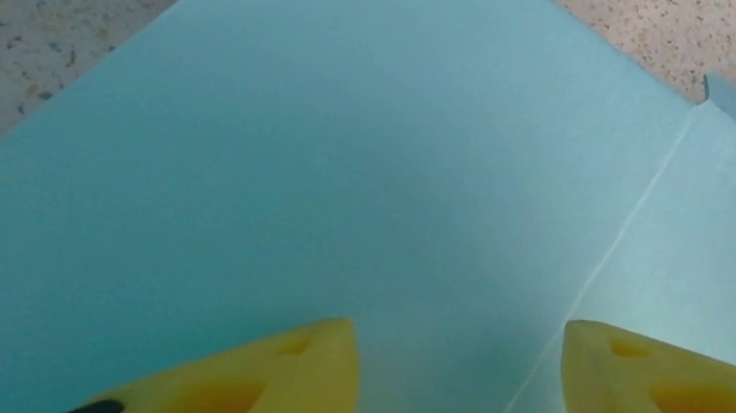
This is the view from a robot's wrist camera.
* **the pale aqua card offset left or right of the fingertips (cm; count right as positive):** -1.9
* **forward gap from the gripper tips along the gripper's pointing direction to the pale aqua card (cm):** 3.2
